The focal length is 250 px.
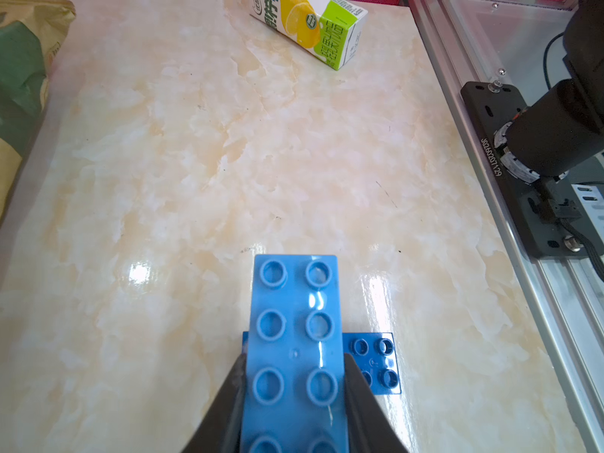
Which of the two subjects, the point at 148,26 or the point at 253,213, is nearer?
the point at 253,213

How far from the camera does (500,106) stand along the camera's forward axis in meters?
0.288

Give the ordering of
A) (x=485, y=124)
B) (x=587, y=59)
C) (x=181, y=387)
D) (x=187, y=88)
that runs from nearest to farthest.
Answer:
(x=181, y=387) → (x=587, y=59) → (x=187, y=88) → (x=485, y=124)

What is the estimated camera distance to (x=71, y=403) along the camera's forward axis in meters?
0.144

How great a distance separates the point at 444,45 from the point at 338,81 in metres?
0.178

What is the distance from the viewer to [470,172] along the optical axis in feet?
0.842

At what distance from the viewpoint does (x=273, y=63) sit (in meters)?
0.278

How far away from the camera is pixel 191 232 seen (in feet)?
0.630

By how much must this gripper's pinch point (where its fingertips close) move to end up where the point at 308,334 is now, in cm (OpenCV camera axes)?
(0.5, -1.6, -1.3)

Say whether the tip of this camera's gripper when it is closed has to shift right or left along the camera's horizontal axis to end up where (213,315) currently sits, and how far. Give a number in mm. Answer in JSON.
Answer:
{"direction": "left", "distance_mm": 58}

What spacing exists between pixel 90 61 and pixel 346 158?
27.0cm

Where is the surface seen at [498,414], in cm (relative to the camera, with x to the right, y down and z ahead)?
(13.2, 11.8, 17.6)

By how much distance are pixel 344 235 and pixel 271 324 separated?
0.135 m

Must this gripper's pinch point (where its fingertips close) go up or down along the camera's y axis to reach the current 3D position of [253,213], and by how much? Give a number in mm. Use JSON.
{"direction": "up", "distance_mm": 59}

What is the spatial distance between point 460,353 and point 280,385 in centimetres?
16.9

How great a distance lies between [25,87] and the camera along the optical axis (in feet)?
0.581

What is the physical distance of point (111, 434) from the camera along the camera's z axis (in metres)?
0.141

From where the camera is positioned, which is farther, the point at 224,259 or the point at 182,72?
the point at 182,72

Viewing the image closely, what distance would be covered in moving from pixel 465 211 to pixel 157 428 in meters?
0.279

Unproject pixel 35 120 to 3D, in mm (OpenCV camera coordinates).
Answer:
(-202, -75, 184)

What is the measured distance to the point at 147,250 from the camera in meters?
0.182

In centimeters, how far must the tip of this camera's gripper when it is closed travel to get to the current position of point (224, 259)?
11.0

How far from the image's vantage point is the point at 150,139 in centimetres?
21.9

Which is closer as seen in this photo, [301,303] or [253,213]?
[301,303]

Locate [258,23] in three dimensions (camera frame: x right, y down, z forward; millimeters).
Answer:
(-54, -230, 301)

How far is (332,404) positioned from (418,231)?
17.6 centimetres

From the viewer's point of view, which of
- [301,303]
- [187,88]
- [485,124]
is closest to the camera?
[301,303]
